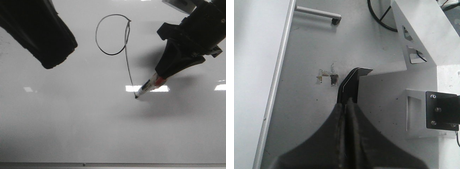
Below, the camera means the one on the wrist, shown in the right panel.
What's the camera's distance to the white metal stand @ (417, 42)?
453 millimetres
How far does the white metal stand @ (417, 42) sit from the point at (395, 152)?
441 millimetres
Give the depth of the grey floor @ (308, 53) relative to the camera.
1108 millimetres
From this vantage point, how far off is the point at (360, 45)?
1180 millimetres
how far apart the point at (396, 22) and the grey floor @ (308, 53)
751 millimetres
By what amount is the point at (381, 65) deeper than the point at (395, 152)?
1002 millimetres
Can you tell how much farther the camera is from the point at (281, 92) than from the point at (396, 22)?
564 millimetres
